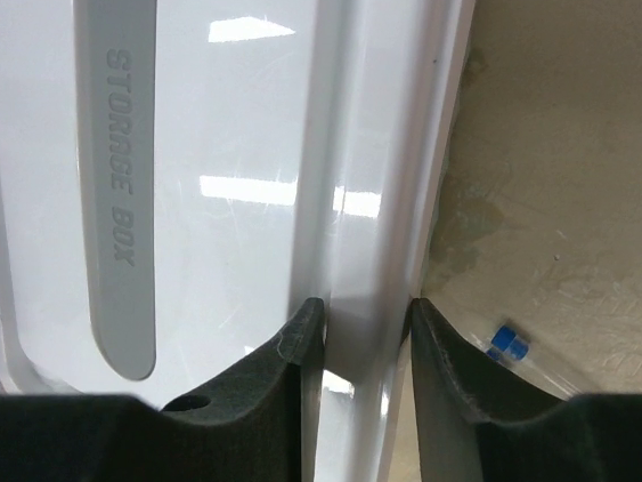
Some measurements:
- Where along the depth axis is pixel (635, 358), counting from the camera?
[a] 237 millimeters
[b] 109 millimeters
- a
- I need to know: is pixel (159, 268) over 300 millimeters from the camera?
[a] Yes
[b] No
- b
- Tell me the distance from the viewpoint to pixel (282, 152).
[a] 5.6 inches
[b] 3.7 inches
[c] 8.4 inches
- a
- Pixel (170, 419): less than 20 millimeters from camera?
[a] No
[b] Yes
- a
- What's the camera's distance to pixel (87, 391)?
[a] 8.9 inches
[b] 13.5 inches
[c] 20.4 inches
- a
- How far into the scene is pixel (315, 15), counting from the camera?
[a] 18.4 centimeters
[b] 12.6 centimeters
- b
